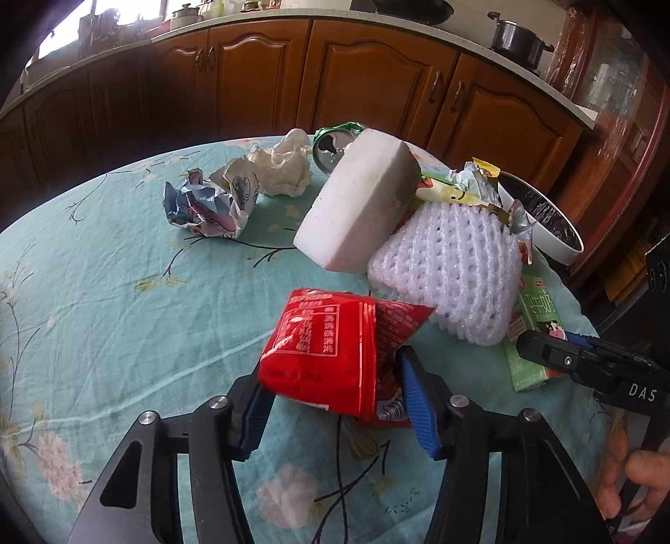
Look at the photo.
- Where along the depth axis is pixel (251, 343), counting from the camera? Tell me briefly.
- In this image, the depth of pixel (251, 343) is roughly 13.0 centimetres.
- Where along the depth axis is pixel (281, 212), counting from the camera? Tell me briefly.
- In this image, the depth of pixel (281, 212) is roughly 20.1 centimetres.
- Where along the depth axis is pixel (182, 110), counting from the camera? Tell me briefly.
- In this image, the depth of pixel (182, 110) is roughly 82.0 centimetres.
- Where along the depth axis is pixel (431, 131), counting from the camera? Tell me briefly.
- In this image, the depth of pixel (431, 131) is roughly 65.6 centimetres.
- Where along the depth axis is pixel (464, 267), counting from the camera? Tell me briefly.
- In this image, the depth of pixel (464, 267) is roughly 10.3 centimetres.
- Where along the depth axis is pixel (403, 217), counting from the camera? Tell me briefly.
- In this image, the depth of pixel (403, 217) is roughly 13.1 centimetres.
